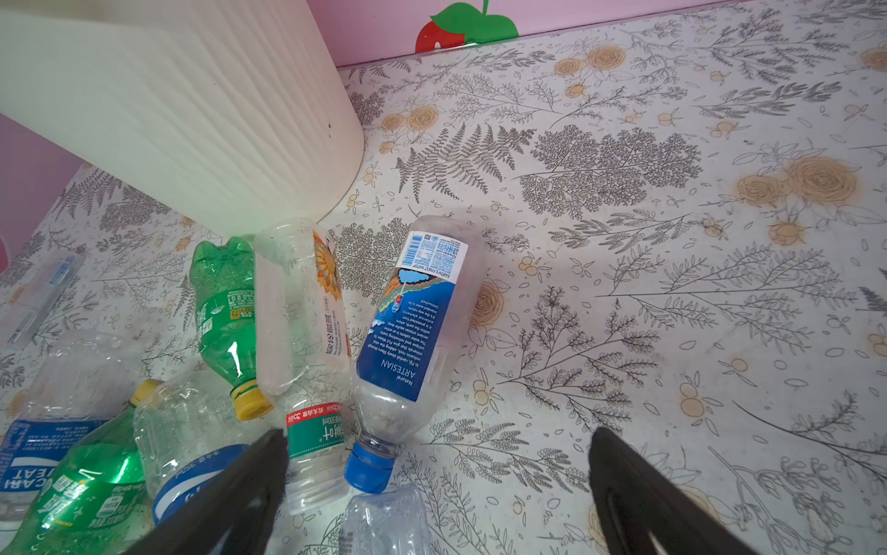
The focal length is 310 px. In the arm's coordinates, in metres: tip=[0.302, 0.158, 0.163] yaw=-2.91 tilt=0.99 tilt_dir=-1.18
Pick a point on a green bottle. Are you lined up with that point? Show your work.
Green bottle: at (223, 267)
Where the gripper would land if lowered vertically: (485, 450)
Gap right in the image ~ -0.221 m
Gap up in the image ~ 0.140 m
Image right, in the arm's axes = (cos(yaw), sin(yaw)) = (cos(-2.91), sin(-2.91)) = (-0.973, -0.230)
Image up, in the arm's axes = (-sin(yaw), cos(yaw)) = (0.230, -0.973)
Move = gap right * image right + gap up * image up = -0.221 * (-0.973, -0.230) + 0.140 * (0.230, -0.973) = (0.247, -0.085) m
Target = tip + move = (0.302, 0.158) + (0.247, -0.085) = (0.549, 0.073) m
Distance to move = sqrt(0.247**2 + (-0.085)**2) = 0.261 m
Lined up (within 0.02 m)? 0.261 >= 0.02, so no
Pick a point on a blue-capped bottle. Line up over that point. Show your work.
Blue-capped bottle: at (414, 340)
Where the gripper would land if lowered vertically: (485, 450)
Gap right in the image ~ -0.034 m
Gap up in the image ~ 0.059 m
Image right, in the arm's axes = (cos(yaw), sin(yaw)) = (cos(-2.91), sin(-2.91)) = (-0.973, -0.230)
Image up, in the arm's axes = (-sin(yaw), cos(yaw)) = (0.230, -0.973)
Move = gap right * image right + gap up * image up = -0.034 * (-0.973, -0.230) + 0.059 * (0.230, -0.973) = (0.047, -0.050) m
Target = tip + move = (0.302, 0.158) + (0.047, -0.050) = (0.349, 0.108) m
Distance to move = sqrt(0.047**2 + (-0.050)**2) = 0.069 m
Lined up already (within 0.02 m)? 0.069 >= 0.02, so no
